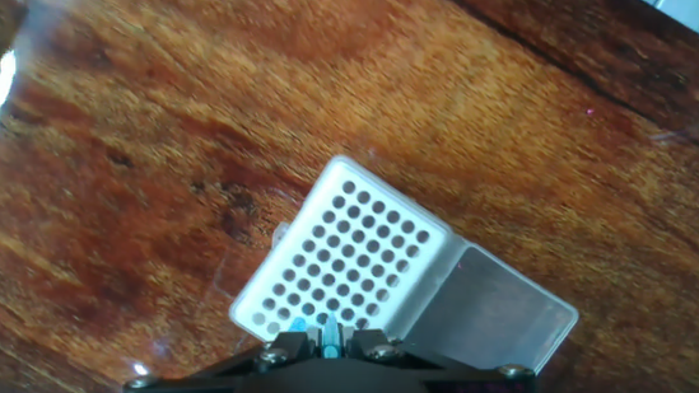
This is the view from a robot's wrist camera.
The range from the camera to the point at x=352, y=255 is 34.1 cm.
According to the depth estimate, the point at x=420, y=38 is 38.6 cm from the camera.
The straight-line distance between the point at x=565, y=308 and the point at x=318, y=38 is 24.1 cm.
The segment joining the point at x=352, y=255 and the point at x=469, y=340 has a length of 11.6 cm.
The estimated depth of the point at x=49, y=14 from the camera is 38.7 cm.
